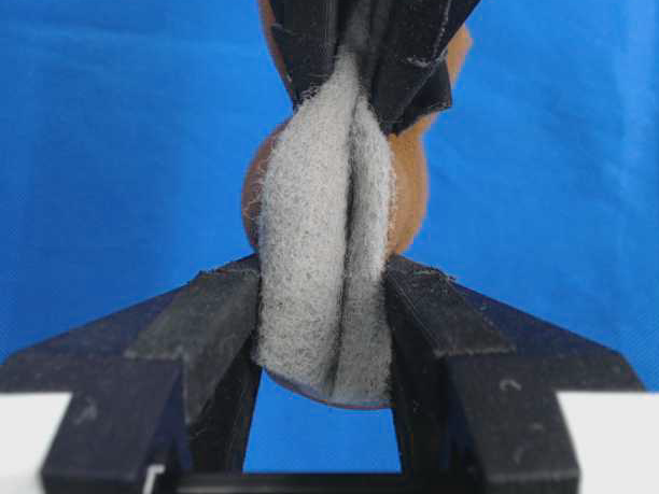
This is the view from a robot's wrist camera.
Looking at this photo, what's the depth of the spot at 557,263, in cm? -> Depth: 25.6 cm.
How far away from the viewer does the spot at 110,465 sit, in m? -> About 0.067 m from the camera.
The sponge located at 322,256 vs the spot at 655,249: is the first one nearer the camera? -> Yes
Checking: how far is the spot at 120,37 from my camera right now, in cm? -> Estimated at 26.6 cm.
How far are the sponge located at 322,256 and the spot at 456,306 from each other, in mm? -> approx 28 mm
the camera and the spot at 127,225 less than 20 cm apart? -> No
